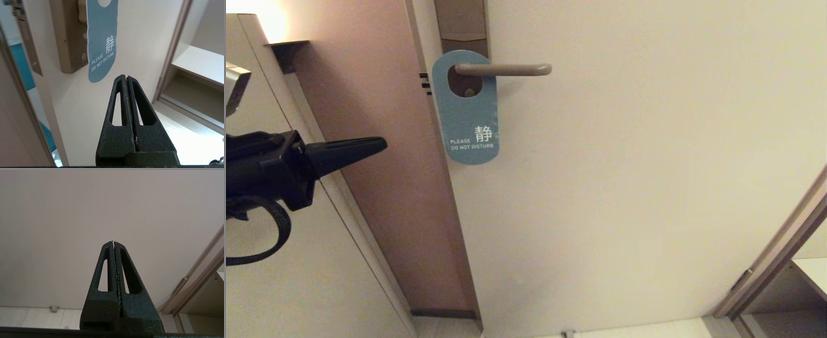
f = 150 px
What's the distance to pixel (14, 292) from the camera position? Tell me briefly. Depth: 714 mm.
Of pixel (201, 218) and the door stop at (53, 308), which has the smaller depth? Tell me briefly. Pixel (201, 218) is closer.
Compared with pixel (168, 247), is pixel (81, 206) farther from the camera? Return a boolean. False
